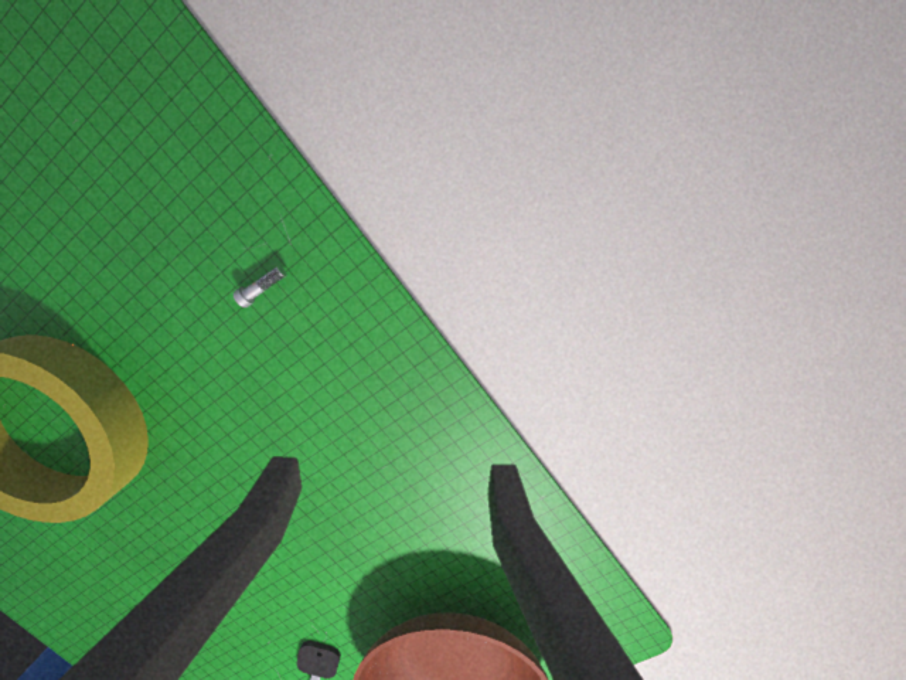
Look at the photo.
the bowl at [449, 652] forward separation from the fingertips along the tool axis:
70 millimetres
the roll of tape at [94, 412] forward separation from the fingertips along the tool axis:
92 millimetres
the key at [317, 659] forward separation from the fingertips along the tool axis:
75 millimetres
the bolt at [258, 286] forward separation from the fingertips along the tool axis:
110 millimetres
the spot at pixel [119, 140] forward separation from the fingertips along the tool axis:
132 millimetres
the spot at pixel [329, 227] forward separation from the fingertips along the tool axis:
119 millimetres
